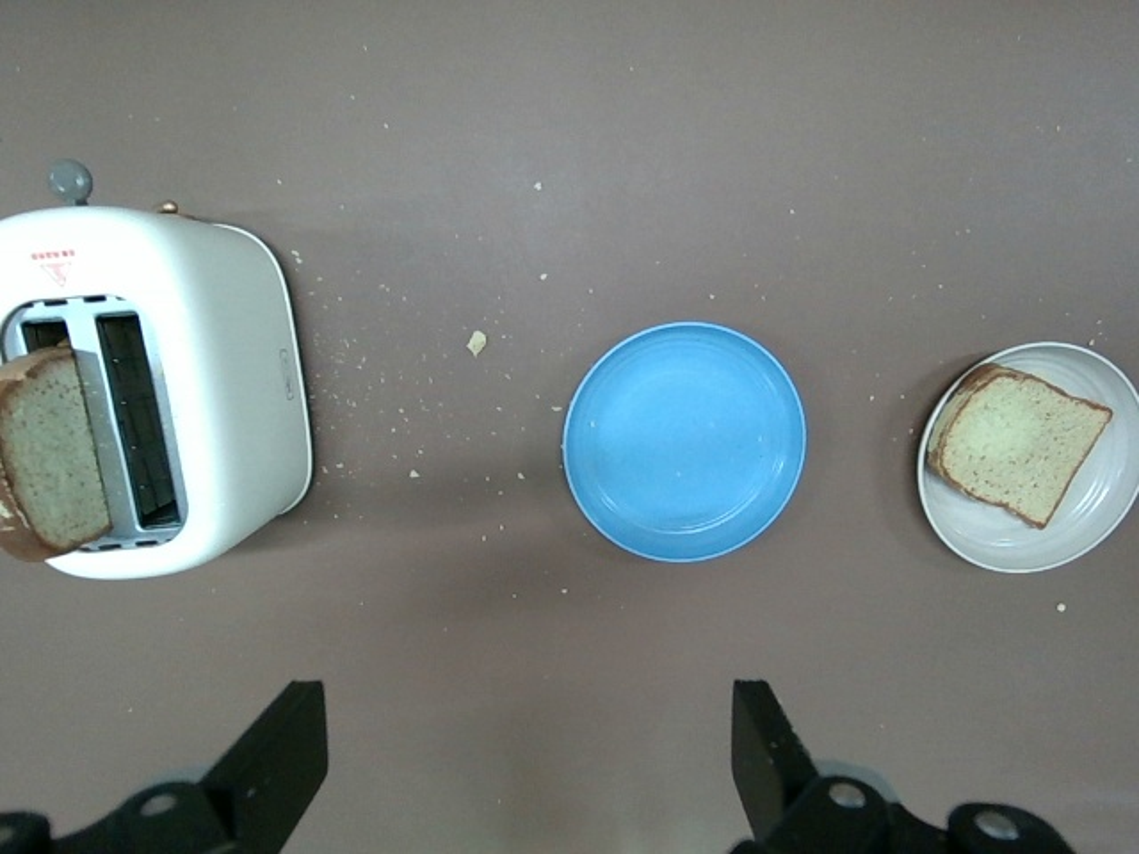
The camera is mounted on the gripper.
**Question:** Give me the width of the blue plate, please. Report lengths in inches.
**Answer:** 8 inches

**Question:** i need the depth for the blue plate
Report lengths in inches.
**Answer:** 23 inches

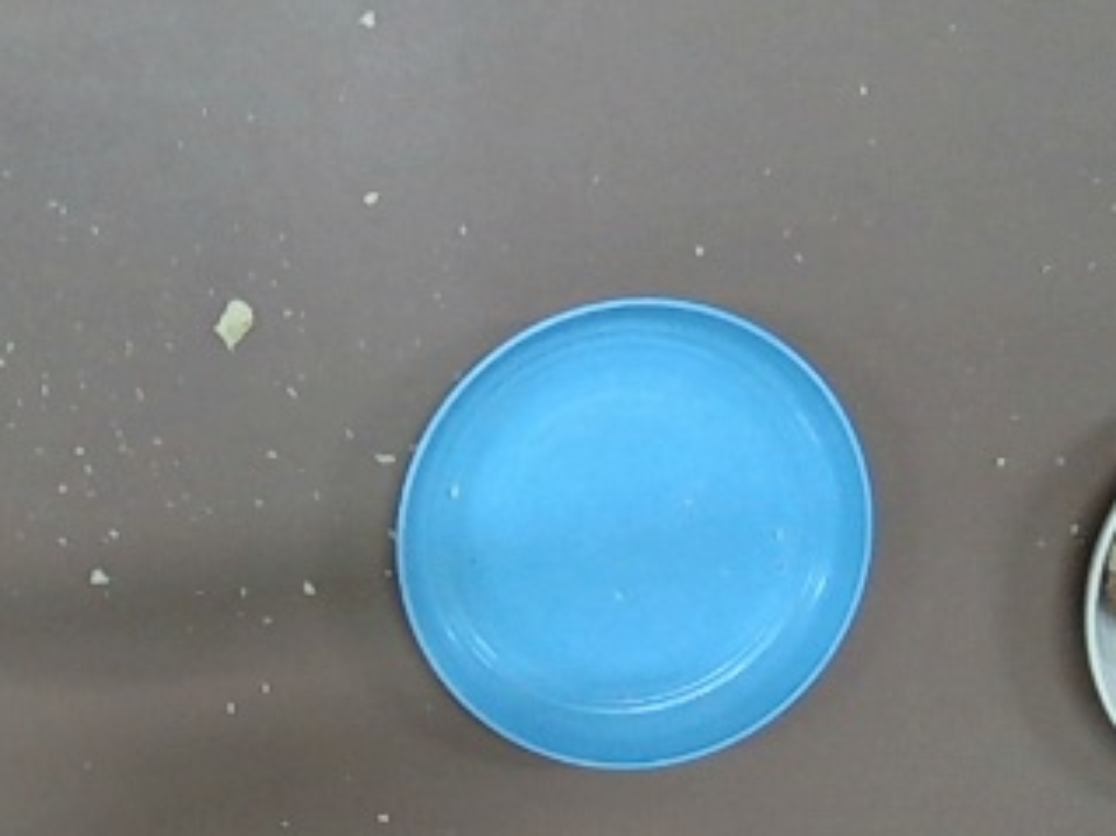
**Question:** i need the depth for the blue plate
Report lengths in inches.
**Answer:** 23 inches

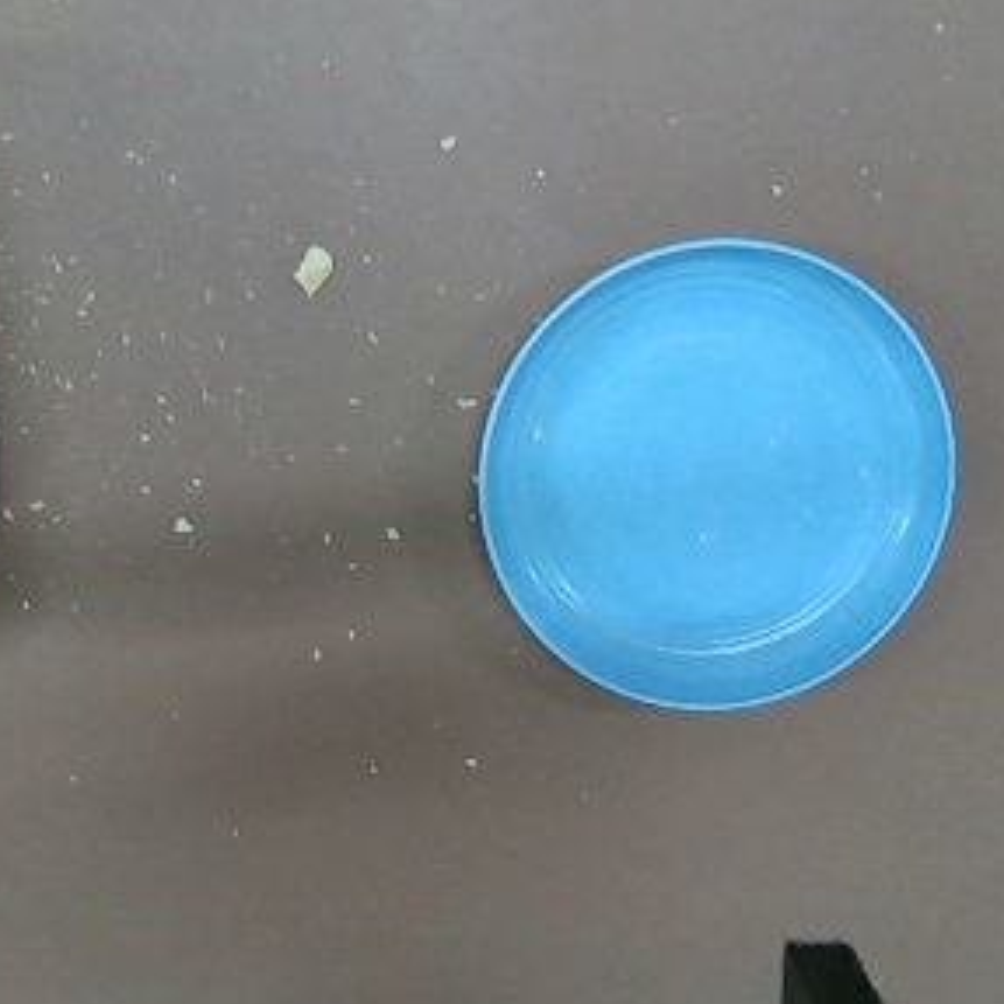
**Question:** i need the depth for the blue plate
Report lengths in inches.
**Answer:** 23 inches

